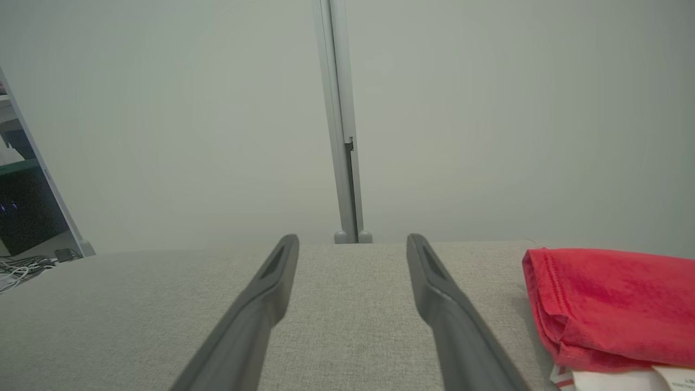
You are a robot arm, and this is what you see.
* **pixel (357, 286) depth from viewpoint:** 32.2 centimeters
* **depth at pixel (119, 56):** 67.6 centimeters
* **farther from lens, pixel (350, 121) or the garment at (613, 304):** pixel (350, 121)
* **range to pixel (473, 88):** 58.5 centimeters
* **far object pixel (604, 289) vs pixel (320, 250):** pixel (320, 250)
